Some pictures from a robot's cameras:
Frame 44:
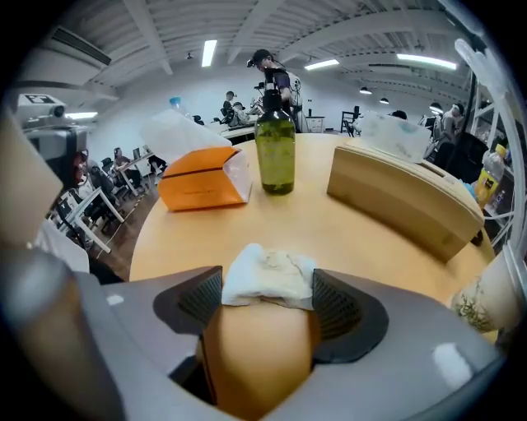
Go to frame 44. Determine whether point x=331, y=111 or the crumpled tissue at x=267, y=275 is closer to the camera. the crumpled tissue at x=267, y=275
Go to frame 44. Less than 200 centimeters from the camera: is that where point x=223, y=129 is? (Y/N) Y
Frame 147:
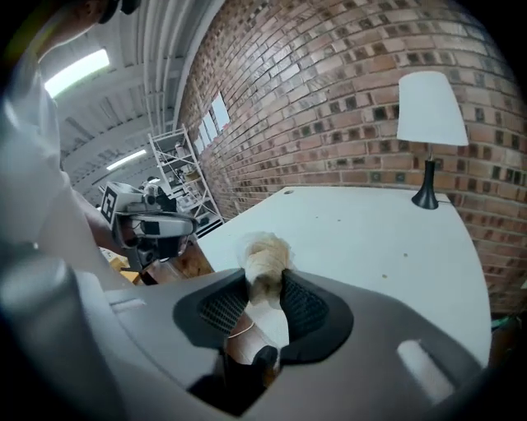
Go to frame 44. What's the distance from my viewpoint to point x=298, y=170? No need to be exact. around 29 centimeters
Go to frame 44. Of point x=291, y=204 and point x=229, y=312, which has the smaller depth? point x=229, y=312
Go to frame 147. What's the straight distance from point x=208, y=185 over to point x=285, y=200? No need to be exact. around 197 centimeters
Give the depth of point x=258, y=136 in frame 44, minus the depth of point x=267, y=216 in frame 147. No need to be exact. -32 centimeters
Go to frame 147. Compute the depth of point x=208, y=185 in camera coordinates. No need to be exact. around 215 centimeters
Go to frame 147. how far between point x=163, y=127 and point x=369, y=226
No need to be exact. around 413 centimeters
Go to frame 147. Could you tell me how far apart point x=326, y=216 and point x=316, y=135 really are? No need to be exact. around 40 centimeters
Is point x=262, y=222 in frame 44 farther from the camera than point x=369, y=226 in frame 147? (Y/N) N
